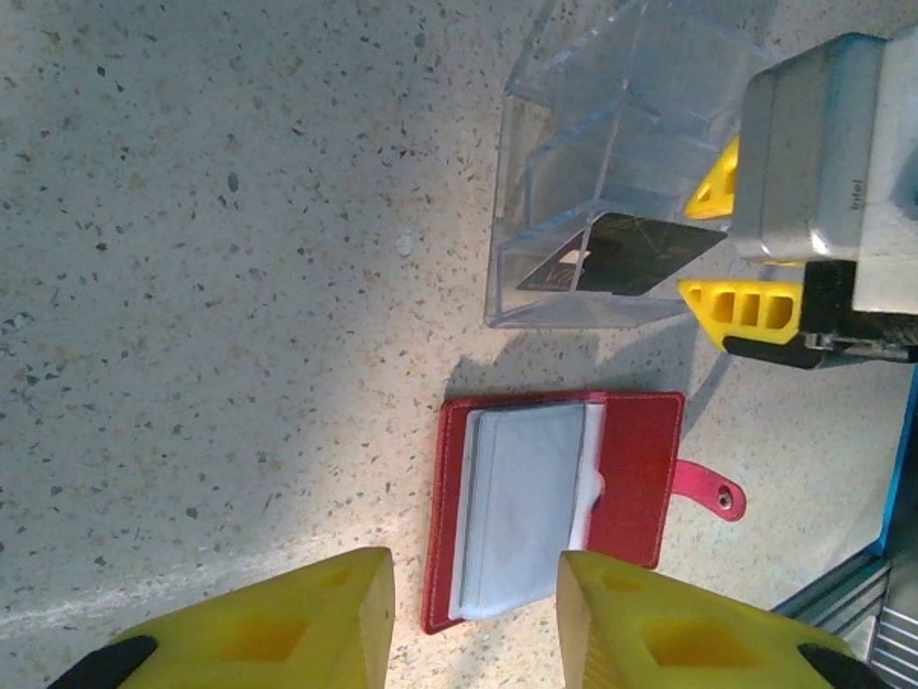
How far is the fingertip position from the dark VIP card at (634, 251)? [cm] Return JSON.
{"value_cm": 18.5}
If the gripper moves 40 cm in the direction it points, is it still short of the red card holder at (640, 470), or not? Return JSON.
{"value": false}
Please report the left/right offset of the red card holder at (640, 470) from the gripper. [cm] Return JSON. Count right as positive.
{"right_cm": 8.9}
